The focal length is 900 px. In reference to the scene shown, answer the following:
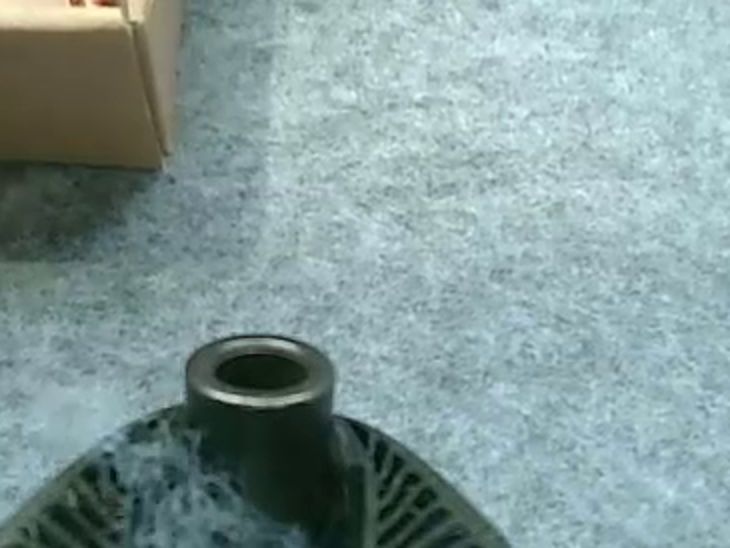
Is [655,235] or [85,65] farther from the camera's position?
[655,235]

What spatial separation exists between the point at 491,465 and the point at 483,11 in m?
0.109

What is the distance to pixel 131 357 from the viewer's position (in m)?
0.182

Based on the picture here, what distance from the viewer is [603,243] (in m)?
0.201

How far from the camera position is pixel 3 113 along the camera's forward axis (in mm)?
173

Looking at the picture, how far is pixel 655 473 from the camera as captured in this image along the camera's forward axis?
0.604 ft

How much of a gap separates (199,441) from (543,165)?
126 mm

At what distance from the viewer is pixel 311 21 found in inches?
8.45

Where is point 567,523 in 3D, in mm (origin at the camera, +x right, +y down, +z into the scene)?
(39, 48, 179)

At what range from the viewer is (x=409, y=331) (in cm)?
19.0

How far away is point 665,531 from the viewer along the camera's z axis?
0.591 ft

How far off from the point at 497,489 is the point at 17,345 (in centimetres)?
10.1

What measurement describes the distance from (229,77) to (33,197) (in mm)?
52

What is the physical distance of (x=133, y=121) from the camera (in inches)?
6.95

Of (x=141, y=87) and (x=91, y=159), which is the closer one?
(x=141, y=87)

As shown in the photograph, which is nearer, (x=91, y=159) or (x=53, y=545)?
(x=53, y=545)

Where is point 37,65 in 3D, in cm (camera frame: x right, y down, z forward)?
(-5.9, -3.7, 15.8)

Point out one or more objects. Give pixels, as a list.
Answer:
- sleeve (261, 387)
